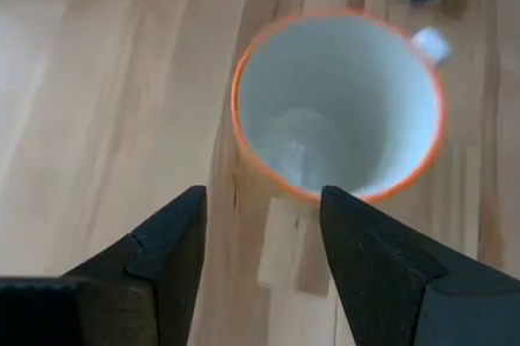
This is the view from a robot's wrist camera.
Question: To move the white handle to the centre of the picture, should it be slid right or left?
Answer: Left

Question: From the camera's spot, on which side of the white handle should I tell someone to look for the orange-rimmed mug, right or left?
Answer: Left

Question: Should an alarm that triggers when the orange-rimmed mug is left of the gripper in the camera view stay silent?
Answer: Yes

